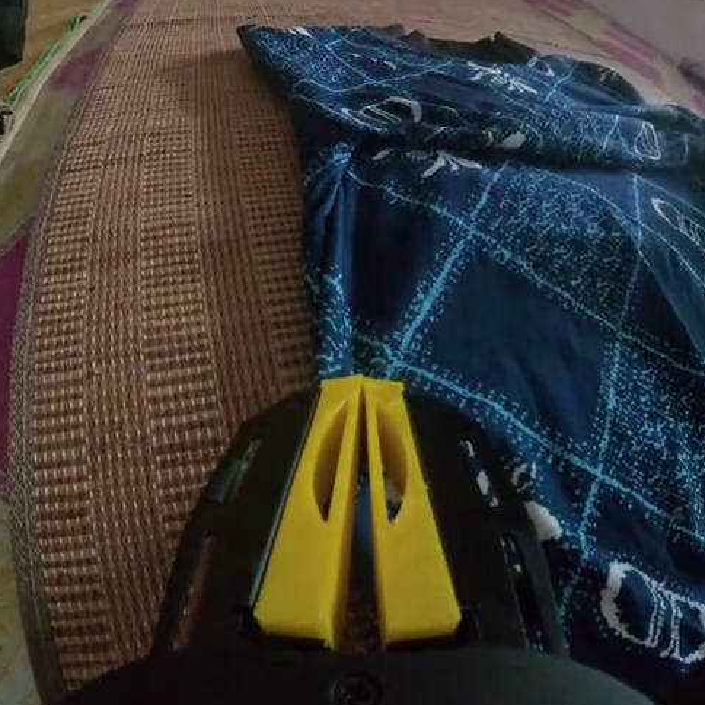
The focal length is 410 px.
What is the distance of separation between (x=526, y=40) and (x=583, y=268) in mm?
553

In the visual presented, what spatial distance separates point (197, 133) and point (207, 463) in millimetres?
235

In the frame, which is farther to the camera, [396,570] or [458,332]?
[458,332]

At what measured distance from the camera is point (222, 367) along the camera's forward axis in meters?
0.18

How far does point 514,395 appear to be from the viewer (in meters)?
0.19

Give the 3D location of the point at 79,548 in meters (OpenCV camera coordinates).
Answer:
(-0.115, 0.079, 0.137)

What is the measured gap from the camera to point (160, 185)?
0.24 m

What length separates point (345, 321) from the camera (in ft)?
0.64

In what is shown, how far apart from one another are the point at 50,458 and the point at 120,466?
3.7 cm

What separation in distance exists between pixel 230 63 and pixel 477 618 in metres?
0.44

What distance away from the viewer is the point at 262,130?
10.72 inches

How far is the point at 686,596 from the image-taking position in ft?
0.47

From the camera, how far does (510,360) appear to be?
0.647 ft

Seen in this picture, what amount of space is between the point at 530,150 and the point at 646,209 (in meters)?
0.11

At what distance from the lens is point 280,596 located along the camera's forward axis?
0.205ft

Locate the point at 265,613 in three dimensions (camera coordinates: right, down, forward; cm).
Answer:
(-1.5, 4.3, 5.9)

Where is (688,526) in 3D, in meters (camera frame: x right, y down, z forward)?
(0.182, 0.092, 0.163)

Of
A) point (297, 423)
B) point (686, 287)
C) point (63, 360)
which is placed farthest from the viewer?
point (686, 287)

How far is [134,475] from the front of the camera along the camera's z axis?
0.15 m

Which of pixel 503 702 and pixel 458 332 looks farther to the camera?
pixel 458 332

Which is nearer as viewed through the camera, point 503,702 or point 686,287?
point 503,702

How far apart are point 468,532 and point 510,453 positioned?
112 mm

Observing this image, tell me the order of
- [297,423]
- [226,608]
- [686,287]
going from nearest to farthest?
[226,608] → [297,423] → [686,287]
